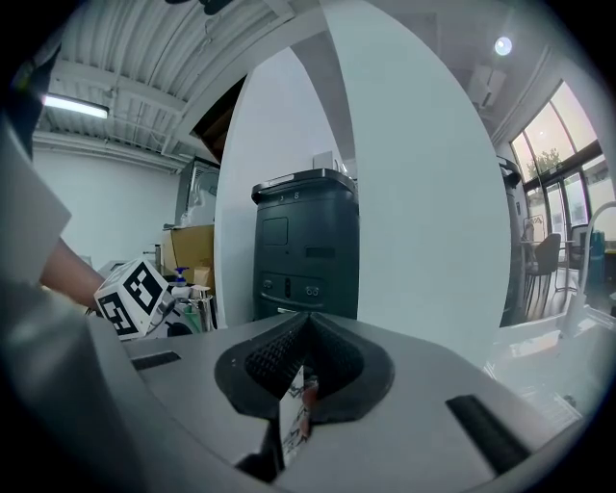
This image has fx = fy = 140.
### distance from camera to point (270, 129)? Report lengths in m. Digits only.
1.076

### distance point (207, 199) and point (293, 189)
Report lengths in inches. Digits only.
55.4

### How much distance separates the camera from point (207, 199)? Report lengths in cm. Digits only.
145.4

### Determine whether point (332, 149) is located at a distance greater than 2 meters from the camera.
Yes.

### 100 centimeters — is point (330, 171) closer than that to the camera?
Yes.

